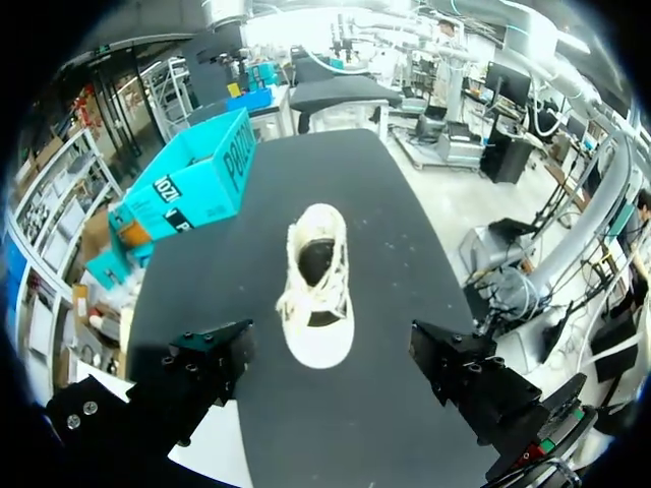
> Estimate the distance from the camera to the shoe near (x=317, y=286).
Its depth is about 25.3cm.
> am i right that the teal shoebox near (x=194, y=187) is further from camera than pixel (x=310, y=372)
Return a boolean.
True
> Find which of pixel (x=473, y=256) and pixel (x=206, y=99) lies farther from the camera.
My answer is pixel (x=206, y=99).
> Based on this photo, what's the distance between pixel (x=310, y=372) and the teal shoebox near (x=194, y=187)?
About 41.1cm.
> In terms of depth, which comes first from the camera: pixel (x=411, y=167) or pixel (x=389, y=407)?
The closer one is pixel (x=389, y=407).
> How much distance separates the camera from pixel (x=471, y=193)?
Looks like 157.7cm.
